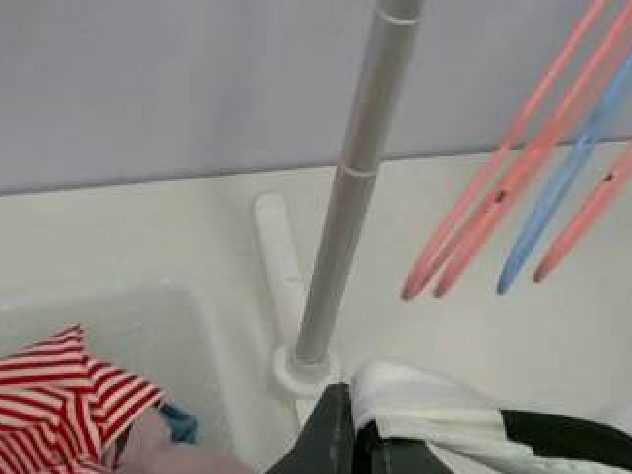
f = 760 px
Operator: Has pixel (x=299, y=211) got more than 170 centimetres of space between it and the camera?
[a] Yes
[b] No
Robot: b
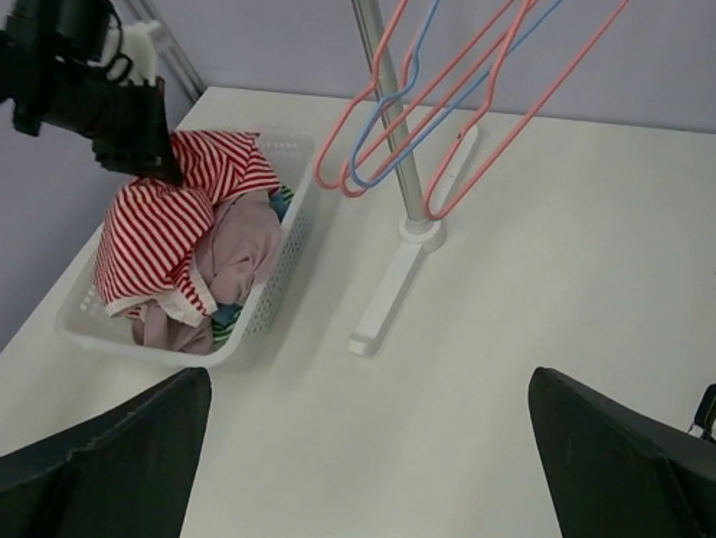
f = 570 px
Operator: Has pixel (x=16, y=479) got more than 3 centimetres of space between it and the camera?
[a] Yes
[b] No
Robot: a
